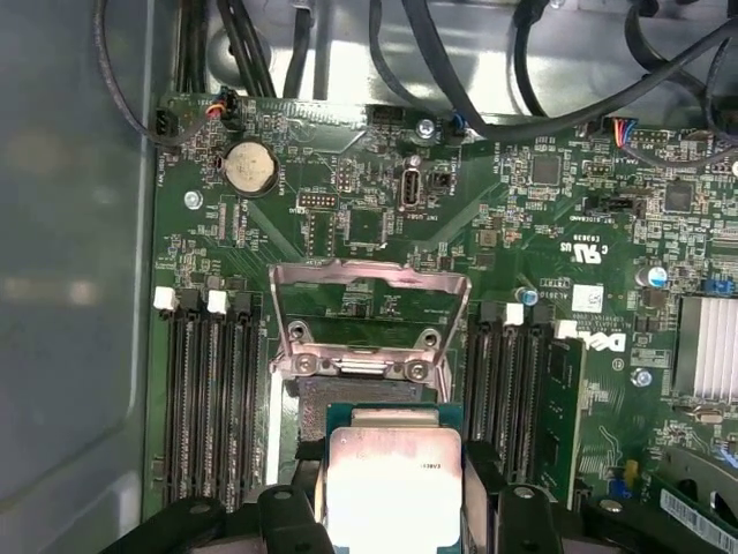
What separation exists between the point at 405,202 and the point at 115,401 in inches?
5.42

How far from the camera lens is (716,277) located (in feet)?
0.646

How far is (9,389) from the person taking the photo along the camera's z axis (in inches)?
4.76

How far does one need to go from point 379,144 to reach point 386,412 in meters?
0.110

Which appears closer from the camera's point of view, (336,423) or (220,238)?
(336,423)

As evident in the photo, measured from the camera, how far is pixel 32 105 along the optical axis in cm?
12.2

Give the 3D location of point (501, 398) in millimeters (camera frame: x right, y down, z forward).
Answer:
(57, 50, 195)

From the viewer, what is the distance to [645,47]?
18.0cm

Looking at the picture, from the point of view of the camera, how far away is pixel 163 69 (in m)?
0.193

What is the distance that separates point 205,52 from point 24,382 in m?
0.156

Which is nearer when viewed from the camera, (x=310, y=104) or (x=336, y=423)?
(x=336, y=423)

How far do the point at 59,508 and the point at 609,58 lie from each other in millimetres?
280

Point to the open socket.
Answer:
(367, 397)

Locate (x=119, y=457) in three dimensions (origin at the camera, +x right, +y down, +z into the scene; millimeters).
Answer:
(-100, 70, 180)

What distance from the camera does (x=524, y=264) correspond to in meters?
0.196

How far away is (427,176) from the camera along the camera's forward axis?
193mm

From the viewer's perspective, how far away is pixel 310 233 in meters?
0.193
